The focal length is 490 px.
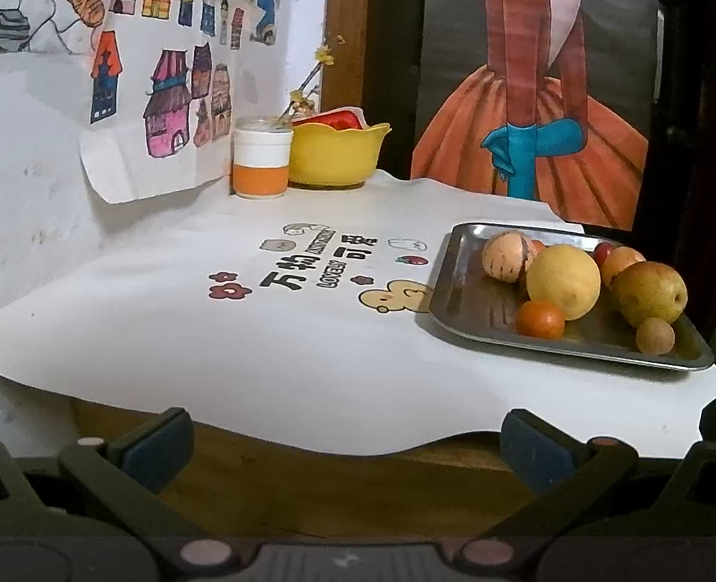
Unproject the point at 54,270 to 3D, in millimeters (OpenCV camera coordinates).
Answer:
(-239, -17, 325)

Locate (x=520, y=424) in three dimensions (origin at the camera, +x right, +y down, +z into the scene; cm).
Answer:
(4.5, 3.6, 12.3)

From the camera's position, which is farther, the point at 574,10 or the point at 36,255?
the point at 574,10

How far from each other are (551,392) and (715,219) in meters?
1.005

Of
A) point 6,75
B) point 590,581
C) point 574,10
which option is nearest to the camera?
point 590,581

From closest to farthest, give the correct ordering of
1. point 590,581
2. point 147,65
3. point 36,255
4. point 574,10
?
point 590,581 → point 36,255 → point 147,65 → point 574,10

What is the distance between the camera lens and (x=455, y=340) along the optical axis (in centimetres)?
29.8

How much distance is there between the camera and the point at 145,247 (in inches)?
16.27

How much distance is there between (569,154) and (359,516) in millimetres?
1095

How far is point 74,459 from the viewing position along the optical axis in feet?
0.255

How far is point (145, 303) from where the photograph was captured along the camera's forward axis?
305 millimetres

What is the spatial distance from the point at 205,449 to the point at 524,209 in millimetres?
690

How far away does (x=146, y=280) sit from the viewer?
13.51 inches

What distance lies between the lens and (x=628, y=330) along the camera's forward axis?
12.66 inches

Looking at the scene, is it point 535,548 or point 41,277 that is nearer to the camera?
point 535,548

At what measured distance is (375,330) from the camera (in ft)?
0.992

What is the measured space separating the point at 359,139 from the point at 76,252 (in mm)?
466

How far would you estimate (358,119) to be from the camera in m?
0.715

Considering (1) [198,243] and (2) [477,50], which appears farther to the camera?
(2) [477,50]

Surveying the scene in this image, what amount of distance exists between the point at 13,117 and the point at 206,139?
0.969ft

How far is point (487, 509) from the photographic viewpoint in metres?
0.200

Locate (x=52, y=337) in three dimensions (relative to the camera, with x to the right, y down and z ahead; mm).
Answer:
(-181, 27, 243)

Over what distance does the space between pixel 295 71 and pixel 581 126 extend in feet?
2.274
